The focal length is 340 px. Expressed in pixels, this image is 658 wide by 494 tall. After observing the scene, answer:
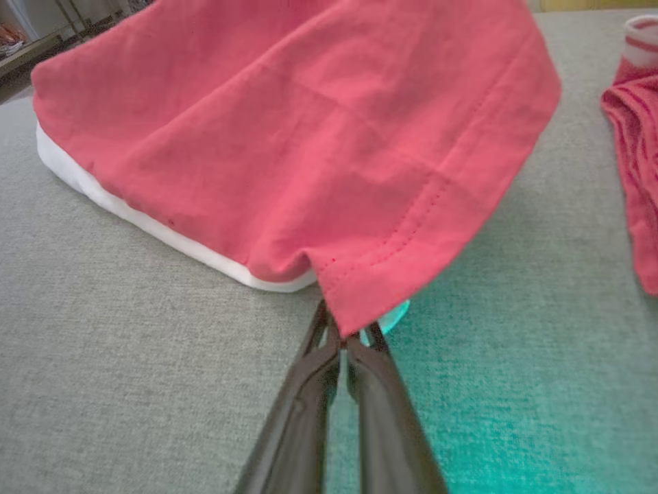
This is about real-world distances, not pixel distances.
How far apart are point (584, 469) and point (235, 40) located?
183 mm

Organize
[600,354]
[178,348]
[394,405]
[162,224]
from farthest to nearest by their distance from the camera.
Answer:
[162,224]
[178,348]
[600,354]
[394,405]

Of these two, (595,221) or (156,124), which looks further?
(156,124)

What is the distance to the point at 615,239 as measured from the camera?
4.44 inches

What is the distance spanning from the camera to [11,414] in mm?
116

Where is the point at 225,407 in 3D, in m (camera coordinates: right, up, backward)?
(-0.033, -0.051, -0.104)

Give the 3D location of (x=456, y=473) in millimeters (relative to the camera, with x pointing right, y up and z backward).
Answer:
(34, -60, -83)

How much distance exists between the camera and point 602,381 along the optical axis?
8.8cm

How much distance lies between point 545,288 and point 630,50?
0.421 ft

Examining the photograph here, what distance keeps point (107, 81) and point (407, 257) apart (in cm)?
17.0

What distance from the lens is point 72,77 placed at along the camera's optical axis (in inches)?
7.02

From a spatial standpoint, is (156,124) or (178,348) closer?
(178,348)

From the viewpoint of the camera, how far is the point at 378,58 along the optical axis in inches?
4.17

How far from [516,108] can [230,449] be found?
13.1 cm

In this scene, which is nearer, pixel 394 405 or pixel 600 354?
pixel 394 405

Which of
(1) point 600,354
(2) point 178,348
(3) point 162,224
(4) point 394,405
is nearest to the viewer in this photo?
(4) point 394,405

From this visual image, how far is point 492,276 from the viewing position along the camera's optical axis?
0.11m

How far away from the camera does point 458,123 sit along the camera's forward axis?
101 millimetres

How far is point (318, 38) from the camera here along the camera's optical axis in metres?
0.11

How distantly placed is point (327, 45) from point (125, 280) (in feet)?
0.39

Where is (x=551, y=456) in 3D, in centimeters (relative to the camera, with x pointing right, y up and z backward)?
(5.8, -5.5, -8.1)

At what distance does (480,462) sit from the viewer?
8.3 cm

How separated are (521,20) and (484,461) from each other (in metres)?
0.13
